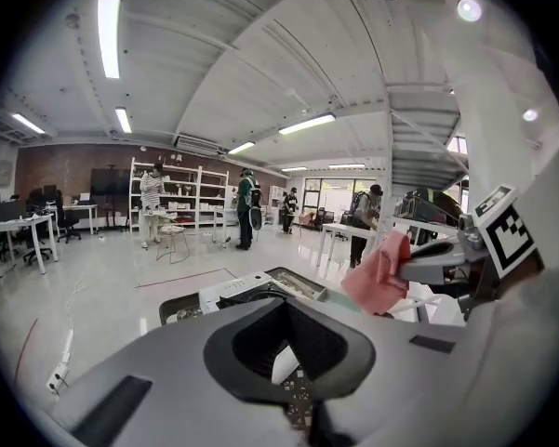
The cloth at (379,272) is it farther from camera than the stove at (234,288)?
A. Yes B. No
B. No
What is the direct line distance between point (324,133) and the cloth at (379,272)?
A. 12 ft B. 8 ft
A. 12 ft
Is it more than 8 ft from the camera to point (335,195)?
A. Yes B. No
A. Yes
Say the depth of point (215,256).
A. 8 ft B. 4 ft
A. 8 ft
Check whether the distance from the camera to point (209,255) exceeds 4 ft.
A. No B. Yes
B. Yes
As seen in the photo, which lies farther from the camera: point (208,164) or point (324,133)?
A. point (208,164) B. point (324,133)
A. point (208,164)
